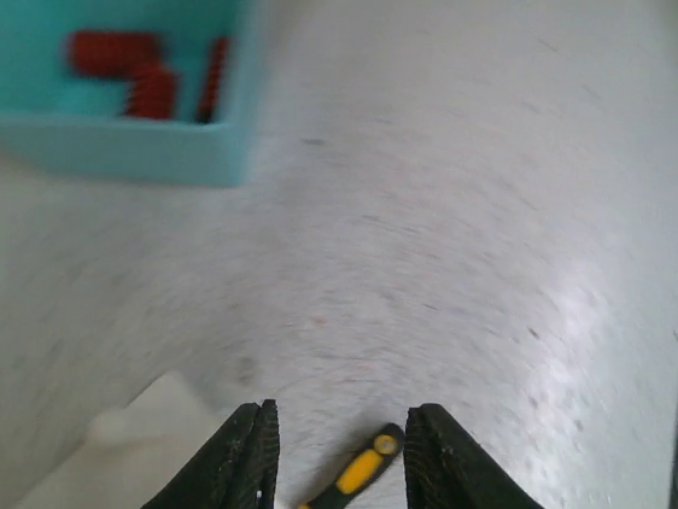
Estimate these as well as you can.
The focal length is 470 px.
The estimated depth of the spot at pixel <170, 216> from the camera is 11 in.
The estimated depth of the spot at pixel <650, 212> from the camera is 11 in.
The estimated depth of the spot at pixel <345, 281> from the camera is 10 in.
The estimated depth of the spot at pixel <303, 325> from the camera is 10 in.
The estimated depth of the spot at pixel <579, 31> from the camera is 13 in.
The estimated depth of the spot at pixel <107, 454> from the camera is 9 in.
